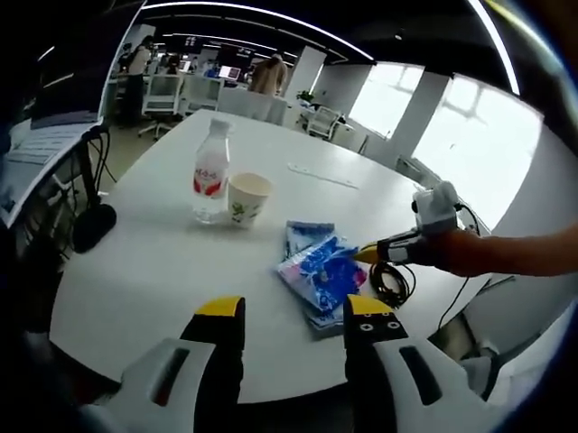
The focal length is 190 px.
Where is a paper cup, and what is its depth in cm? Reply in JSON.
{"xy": [251, 196], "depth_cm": 28.2}
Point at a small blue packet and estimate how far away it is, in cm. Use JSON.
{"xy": [323, 274], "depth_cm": 28.0}
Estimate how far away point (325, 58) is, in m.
4.816
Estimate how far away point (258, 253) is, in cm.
30.2
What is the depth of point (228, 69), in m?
2.449
